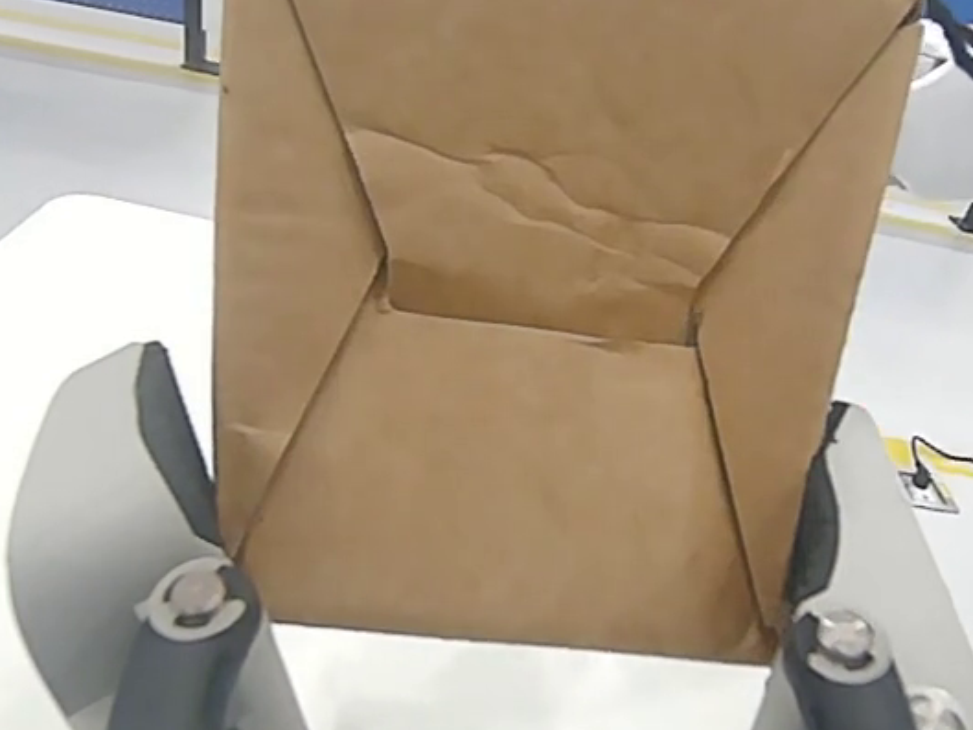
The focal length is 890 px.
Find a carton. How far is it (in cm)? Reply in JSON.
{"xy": [534, 256], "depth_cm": 10.4}
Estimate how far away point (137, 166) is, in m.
2.313
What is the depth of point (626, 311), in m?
0.109
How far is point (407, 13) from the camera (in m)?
0.095
